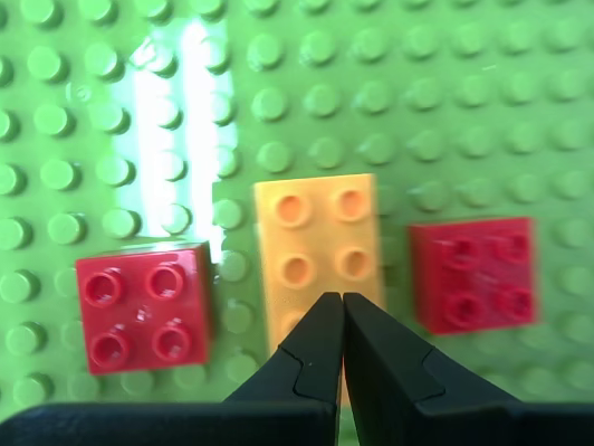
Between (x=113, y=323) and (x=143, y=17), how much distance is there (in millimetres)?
90

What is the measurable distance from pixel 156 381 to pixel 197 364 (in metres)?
0.014

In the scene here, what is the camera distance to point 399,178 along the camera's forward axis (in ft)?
0.458

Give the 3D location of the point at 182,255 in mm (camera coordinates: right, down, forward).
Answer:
(-31, 9, 121)

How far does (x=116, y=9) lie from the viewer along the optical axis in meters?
0.133

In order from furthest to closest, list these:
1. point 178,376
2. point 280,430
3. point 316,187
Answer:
1. point 178,376
2. point 316,187
3. point 280,430

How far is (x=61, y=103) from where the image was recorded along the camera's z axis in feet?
0.438

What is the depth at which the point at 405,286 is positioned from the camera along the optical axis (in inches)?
5.58

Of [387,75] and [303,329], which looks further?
[387,75]

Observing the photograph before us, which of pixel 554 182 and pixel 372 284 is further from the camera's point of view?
pixel 554 182

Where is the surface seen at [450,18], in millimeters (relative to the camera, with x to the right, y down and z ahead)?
(48, -65, 138)

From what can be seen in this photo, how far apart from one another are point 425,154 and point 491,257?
3.8 centimetres

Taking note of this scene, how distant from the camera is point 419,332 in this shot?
5.62 inches

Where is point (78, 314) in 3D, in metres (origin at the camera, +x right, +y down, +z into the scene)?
(-0.068, 0.028, 0.137)

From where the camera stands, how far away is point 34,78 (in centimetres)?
13.3

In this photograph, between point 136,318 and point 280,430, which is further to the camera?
point 136,318

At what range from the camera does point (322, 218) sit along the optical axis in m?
0.118

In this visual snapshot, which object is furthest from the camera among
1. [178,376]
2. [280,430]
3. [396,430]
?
[178,376]

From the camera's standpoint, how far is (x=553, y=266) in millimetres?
144

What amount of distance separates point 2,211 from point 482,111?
0.500 ft

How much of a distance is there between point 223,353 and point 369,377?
0.072 meters

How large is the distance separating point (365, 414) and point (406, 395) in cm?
2.4

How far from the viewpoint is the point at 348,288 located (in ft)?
0.393
